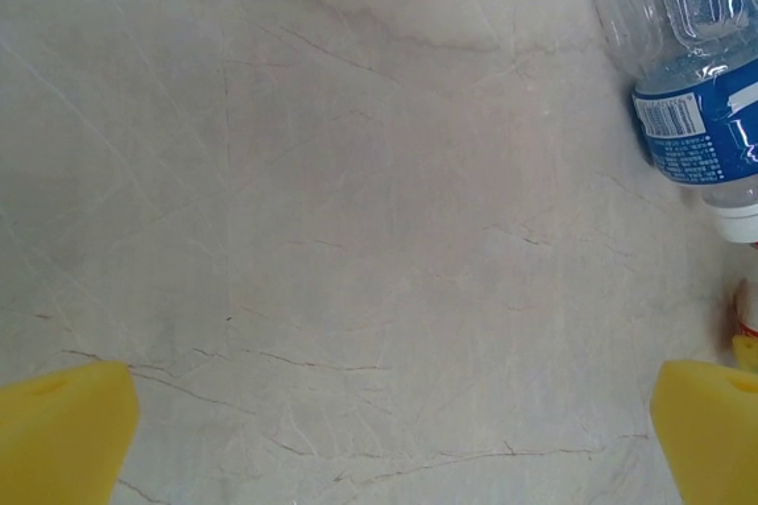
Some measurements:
- lateral correction for the blue-labelled bottle located at <720, 99>: Right.
- fingertip approach distance the blue-labelled bottle located at <720, 99>: 0.133 m.
